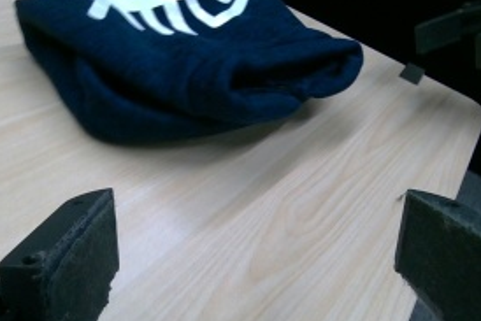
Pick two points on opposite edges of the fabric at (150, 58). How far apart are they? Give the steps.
Actual size ≈ 19.8 cm
Endpoints: (44, 71), (337, 38)
Size in the image = √((337 − 44)² + (71 − 38)²) = 295 px
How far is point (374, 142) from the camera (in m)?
0.284
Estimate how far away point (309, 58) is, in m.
0.251
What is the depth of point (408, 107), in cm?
34.2
